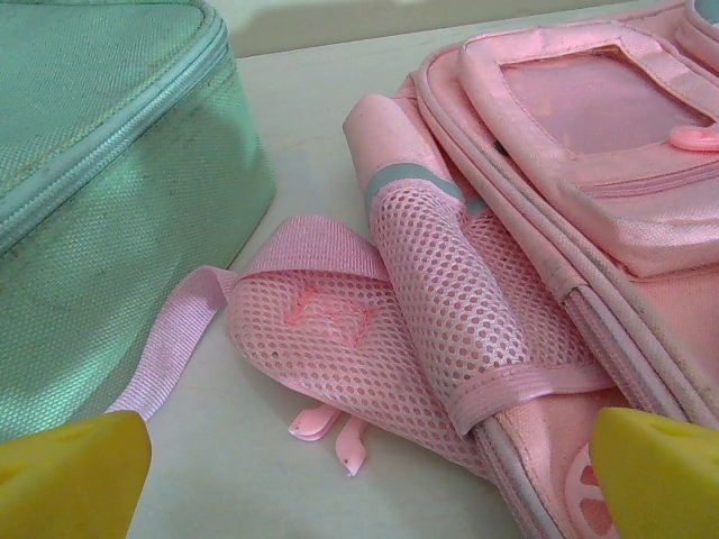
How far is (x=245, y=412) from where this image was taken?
0.167m

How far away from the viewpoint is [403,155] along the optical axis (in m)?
0.180

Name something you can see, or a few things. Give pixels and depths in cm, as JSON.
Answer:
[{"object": "pink strap", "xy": [169, 347], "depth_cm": 17.4}, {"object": "green case", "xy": [101, 203], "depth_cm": 14.2}]

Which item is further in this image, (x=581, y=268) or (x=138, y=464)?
(x=581, y=268)

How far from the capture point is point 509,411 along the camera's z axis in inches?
4.35

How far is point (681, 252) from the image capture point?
0.138 m

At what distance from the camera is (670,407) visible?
10.4 centimetres

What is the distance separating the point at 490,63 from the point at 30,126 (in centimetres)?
19.4

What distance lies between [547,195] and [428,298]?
0.066 meters

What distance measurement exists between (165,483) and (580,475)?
133 millimetres

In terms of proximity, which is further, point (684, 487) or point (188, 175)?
point (188, 175)

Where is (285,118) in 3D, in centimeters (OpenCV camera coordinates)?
(-5.2, -10.4, 30.9)

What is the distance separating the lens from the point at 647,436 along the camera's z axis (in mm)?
76

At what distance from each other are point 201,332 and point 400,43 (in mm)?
305

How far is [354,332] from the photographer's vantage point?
0.153m

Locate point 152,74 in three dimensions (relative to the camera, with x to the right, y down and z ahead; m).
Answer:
(-0.077, -0.071, 0.163)

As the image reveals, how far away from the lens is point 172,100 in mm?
163

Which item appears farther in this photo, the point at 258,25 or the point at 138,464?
the point at 258,25
